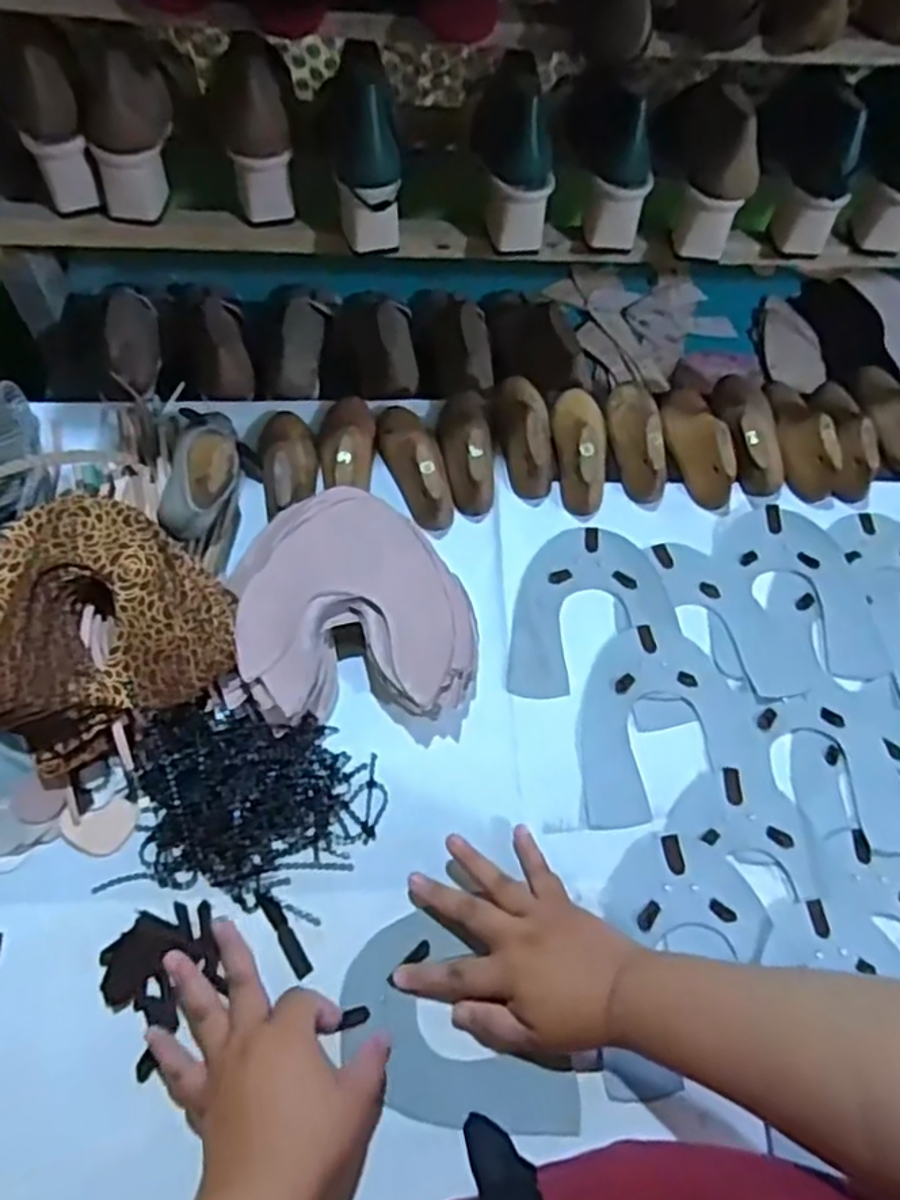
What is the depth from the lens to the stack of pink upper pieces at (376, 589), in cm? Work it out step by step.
Edge pixels: (234, 621), (476, 621)
Real size across the line of sight ≈ 19.7 cm
Size in pixels = 476 - 234 = 242 px
Focal length ≈ 810 px
Depth = focal length · real size / size in pixels = 810 · 19.7 / 242 = 65.9 cm
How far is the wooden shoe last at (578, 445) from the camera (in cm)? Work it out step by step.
Edge pixels: (572, 388), (590, 517)
Real size across the line of sight ≈ 12.3 cm
Size in pixels = √((590 - 572)² + (517 - 388)²) = 130 px
Depth = focal length · real size / size in pixels = 810 · 12.3 / 130 = 76.6 cm
